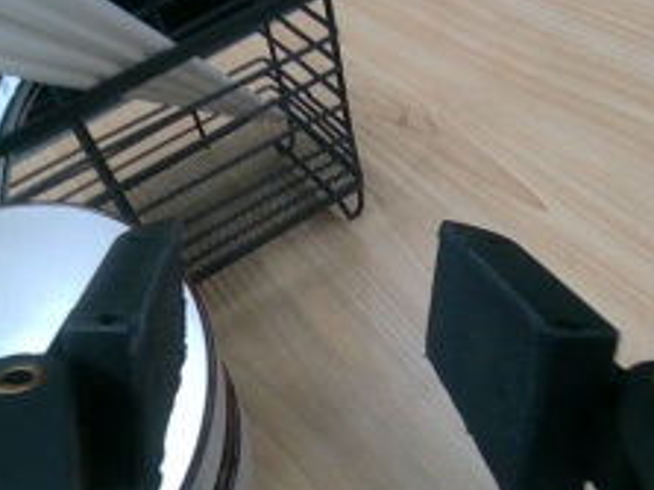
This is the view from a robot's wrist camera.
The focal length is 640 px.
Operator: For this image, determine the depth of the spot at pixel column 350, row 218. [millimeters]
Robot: 315 millimeters
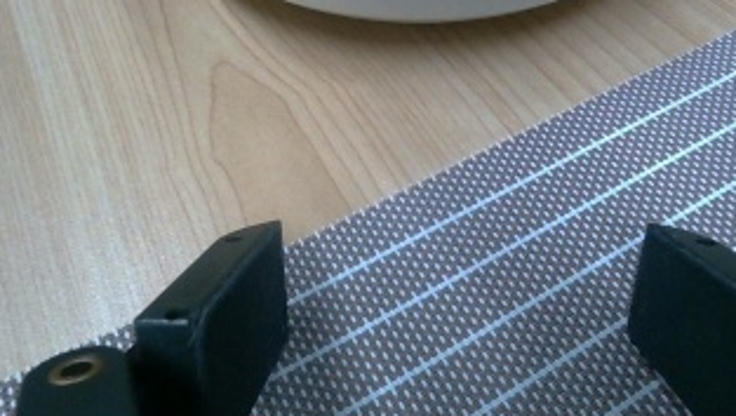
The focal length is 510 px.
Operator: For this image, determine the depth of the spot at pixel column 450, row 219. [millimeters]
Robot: 115 millimeters
